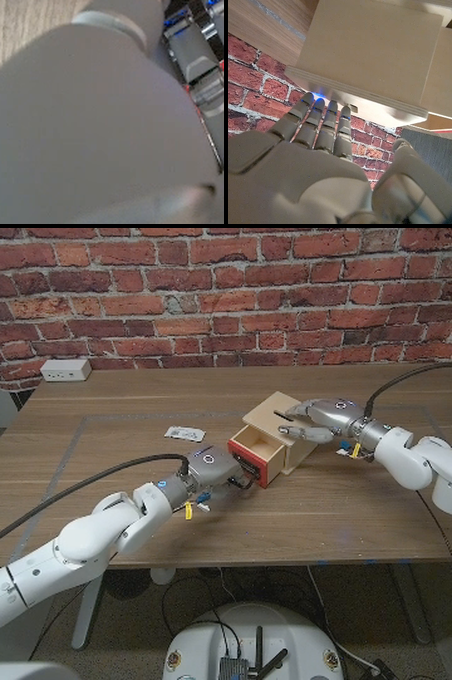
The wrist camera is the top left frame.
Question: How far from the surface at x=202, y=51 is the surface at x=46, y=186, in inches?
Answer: Just about 3.7 in.

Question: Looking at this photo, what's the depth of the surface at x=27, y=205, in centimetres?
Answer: 5.5 cm from the camera.

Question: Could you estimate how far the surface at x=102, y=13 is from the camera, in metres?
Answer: I'd say 0.098 m.

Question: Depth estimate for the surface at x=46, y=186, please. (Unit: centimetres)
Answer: It's about 5.5 cm away.

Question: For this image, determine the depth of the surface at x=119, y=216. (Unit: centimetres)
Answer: Maybe 5.0 cm.

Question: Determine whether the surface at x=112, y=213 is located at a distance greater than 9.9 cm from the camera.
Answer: no

